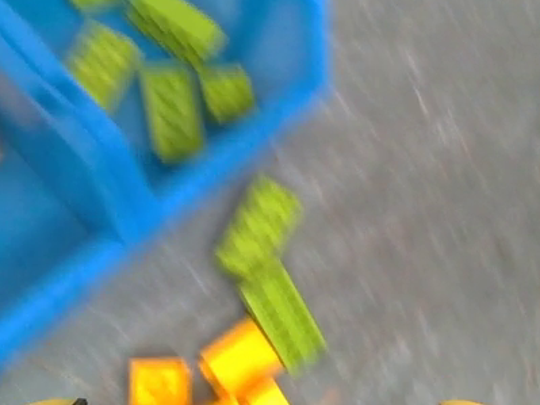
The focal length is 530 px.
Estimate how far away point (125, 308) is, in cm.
32.6
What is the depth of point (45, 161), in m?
0.287
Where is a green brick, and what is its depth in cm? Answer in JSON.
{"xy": [276, 306], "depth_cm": 32.9}
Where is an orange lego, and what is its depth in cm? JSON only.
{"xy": [159, 378], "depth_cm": 30.8}
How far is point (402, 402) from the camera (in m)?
0.357
